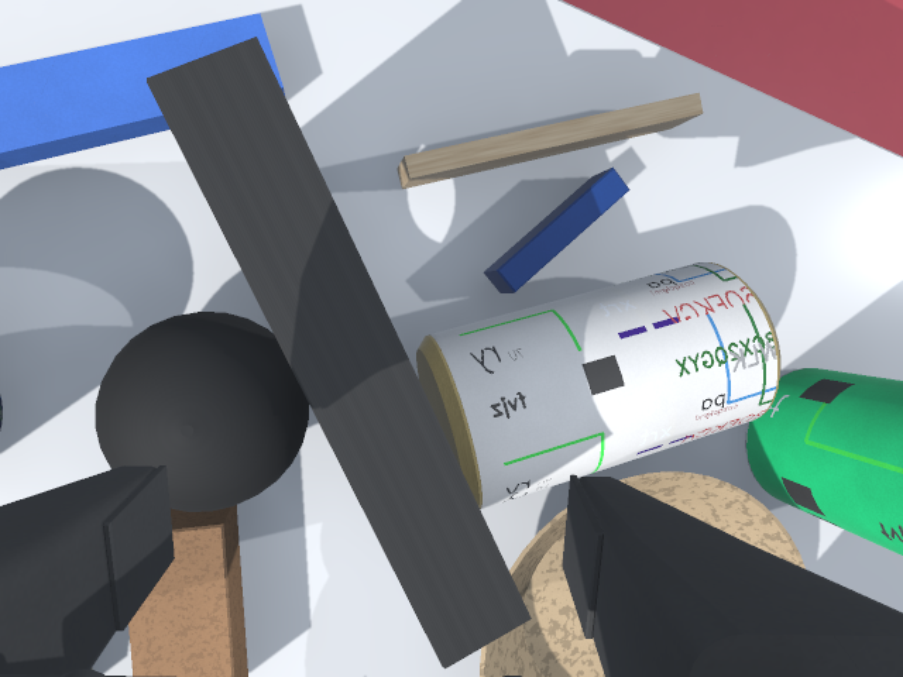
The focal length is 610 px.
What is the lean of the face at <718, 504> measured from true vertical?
Approximately 37°.

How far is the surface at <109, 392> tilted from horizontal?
Approximately 54°.

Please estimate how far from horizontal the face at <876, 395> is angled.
Approximately 90°.

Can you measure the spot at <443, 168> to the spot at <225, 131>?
Approximately 112 millimetres.

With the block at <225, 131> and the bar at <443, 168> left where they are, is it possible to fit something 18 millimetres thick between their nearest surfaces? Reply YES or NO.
YES.

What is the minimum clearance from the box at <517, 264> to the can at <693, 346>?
Approximately 8 millimetres.

